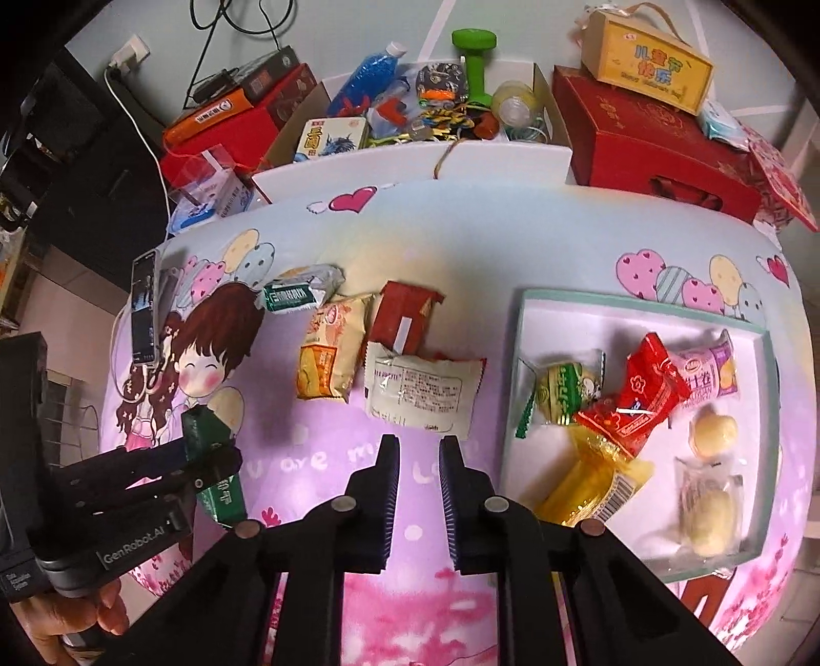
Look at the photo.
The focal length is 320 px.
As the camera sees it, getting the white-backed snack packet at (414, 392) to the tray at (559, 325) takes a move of 12.1 cm to the right, 5.2 cm up and 1.6 cm forward.
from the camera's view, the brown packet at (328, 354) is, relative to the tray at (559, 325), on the left.
